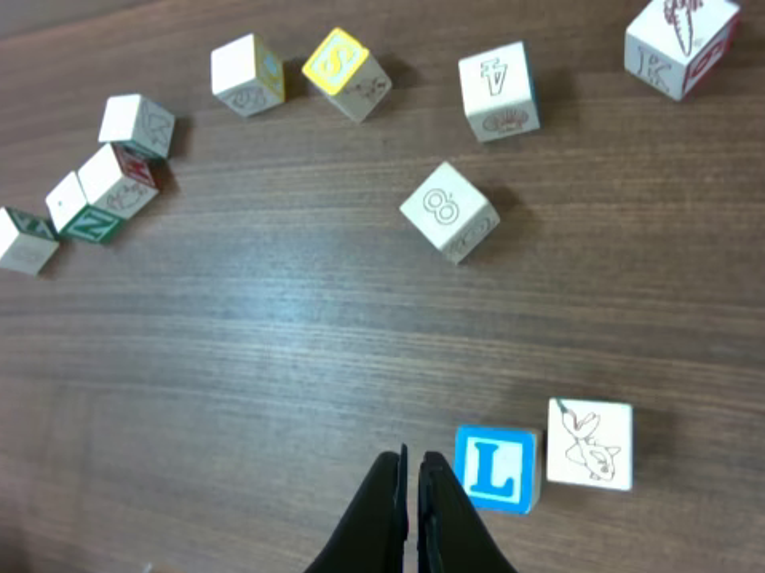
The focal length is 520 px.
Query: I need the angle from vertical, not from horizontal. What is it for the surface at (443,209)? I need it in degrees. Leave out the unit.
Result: 84
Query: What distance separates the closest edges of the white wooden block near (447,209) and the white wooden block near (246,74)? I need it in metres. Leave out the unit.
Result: 0.12
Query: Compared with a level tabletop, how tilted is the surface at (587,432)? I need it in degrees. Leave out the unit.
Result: 1
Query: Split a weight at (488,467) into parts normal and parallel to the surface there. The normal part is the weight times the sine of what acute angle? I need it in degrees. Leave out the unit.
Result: 88
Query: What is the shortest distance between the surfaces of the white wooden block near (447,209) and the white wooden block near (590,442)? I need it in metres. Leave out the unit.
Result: 0.08
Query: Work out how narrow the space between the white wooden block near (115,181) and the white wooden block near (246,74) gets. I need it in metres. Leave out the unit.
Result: 0.07
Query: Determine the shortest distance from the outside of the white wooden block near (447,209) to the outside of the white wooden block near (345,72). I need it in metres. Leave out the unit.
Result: 0.07
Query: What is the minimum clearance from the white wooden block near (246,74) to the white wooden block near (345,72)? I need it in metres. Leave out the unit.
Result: 0.03
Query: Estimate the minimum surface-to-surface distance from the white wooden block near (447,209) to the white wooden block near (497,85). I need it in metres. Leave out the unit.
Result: 0.02
